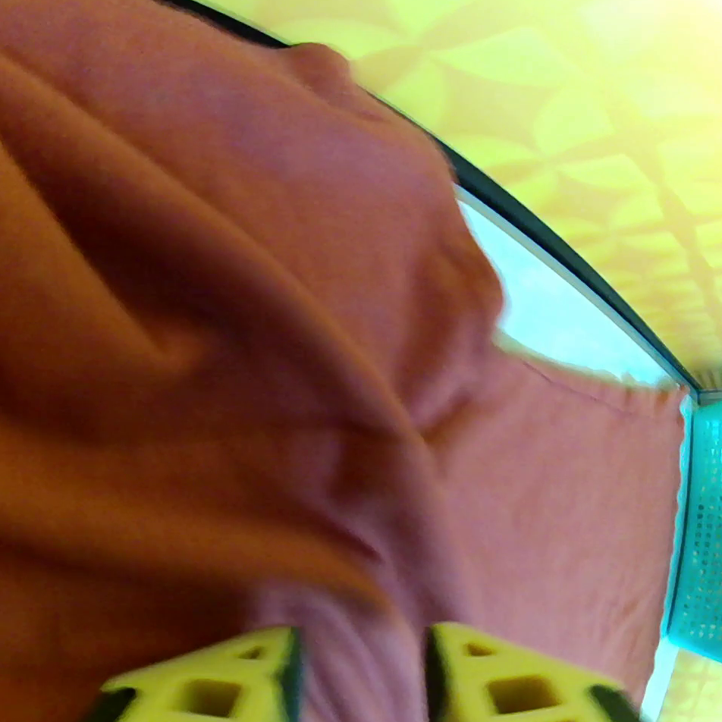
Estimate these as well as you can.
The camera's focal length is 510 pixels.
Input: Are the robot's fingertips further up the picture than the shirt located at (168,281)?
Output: no
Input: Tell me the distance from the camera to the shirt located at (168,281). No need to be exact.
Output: 9 cm
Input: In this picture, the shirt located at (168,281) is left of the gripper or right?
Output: left
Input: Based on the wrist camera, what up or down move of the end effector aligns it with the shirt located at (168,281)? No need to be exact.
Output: 6 cm up
